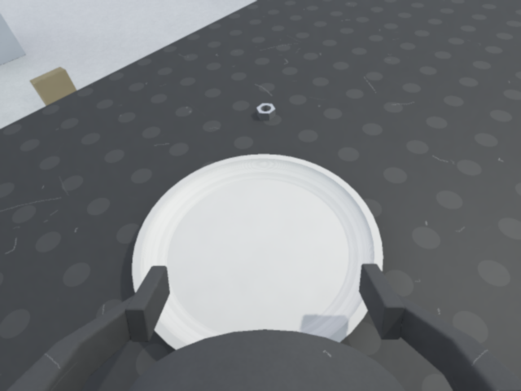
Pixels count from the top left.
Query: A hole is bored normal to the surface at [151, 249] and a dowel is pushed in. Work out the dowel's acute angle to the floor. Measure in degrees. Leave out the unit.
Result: 56
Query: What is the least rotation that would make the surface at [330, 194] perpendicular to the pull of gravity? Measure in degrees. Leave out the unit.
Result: 32
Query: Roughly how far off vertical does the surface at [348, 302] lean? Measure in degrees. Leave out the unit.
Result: 57
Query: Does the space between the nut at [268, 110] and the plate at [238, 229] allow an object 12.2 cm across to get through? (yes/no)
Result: No
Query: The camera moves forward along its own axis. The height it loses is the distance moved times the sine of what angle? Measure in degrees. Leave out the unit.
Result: 49
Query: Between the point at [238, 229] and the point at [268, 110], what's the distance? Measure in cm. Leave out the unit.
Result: 14.5
